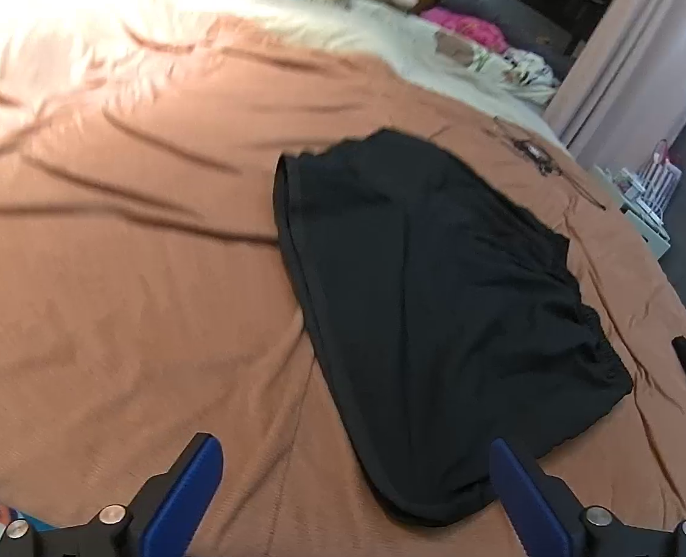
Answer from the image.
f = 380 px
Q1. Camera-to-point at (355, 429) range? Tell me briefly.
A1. Around 18.3 centimetres.

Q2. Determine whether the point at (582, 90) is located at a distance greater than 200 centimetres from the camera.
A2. No

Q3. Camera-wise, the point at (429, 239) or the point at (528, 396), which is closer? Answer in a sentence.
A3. It looks like the point at (528, 396) is nearer.

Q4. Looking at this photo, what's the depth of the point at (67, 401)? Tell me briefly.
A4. 15.7 centimetres from the camera.

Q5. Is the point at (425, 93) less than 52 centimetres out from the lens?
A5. No

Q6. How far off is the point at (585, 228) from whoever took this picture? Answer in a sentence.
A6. The point at (585, 228) sits about 59.2 centimetres away.

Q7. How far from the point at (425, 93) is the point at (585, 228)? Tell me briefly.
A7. 44.3 centimetres

